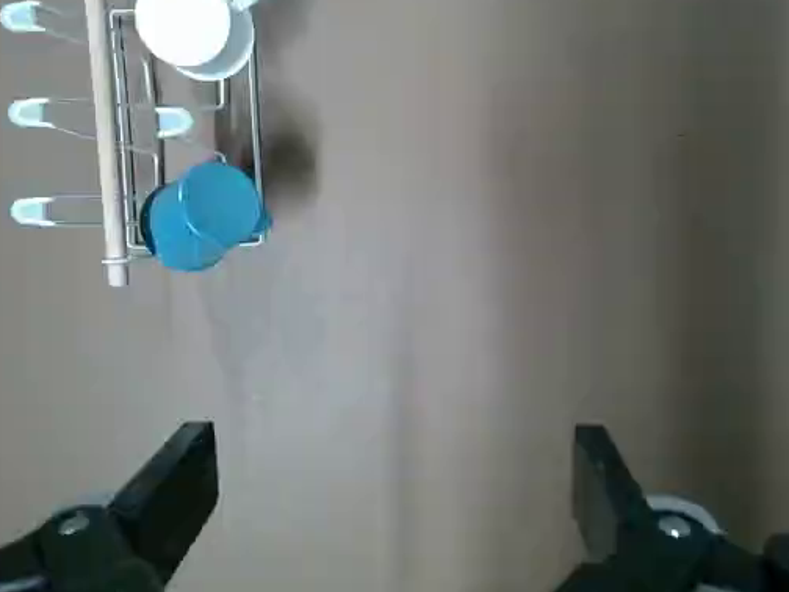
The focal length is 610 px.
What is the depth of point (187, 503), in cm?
12.5
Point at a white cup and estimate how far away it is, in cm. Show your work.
Location: (193, 21)
Opposite edges: (135, 19), (253, 31)
Span in pixels = √((253 - 135)² + (31 - 19)²) = 119 px
Actual span ≈ 8.5 cm
Depth = focal length × actual span / span in pixels = 610 × 8.5 / 119 = 43.6 cm
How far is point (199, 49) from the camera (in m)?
0.43
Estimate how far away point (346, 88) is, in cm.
59.0
